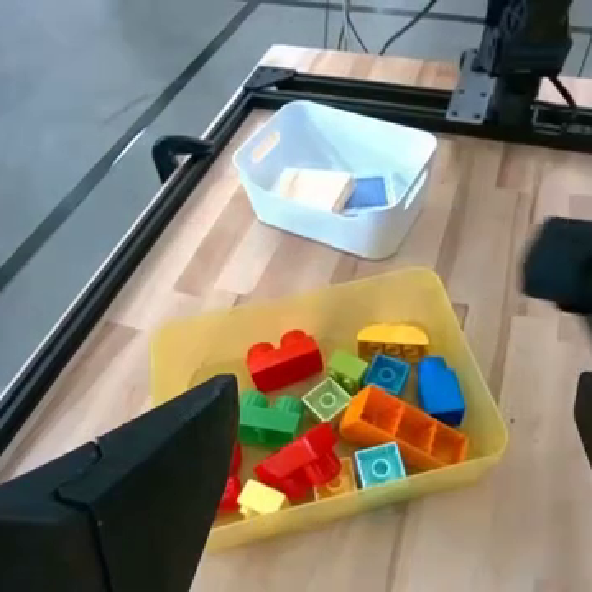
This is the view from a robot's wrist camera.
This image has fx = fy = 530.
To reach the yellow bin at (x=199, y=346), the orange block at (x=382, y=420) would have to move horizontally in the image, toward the left.
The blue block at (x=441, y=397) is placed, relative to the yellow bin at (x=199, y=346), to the right in this shot.
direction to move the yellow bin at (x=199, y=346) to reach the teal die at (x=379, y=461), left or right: right
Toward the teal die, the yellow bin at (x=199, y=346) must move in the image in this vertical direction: down.
